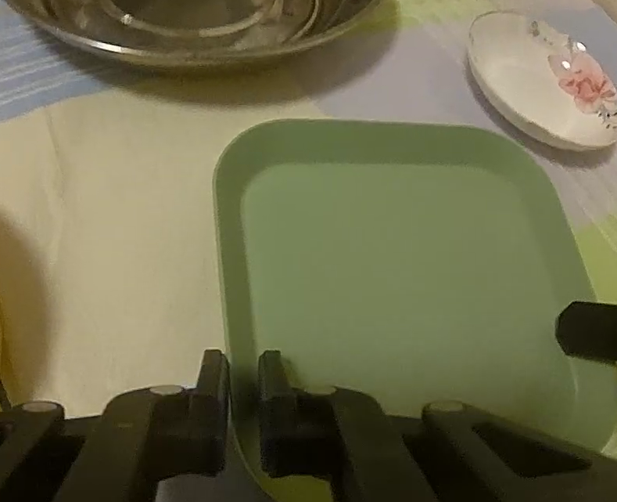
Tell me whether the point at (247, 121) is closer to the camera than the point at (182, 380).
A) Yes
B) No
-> B
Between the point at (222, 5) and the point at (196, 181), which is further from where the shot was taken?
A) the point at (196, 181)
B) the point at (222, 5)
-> B
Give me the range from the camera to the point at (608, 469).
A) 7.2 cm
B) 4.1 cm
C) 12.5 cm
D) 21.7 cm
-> A
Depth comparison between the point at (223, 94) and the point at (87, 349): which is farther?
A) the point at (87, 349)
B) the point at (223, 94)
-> B
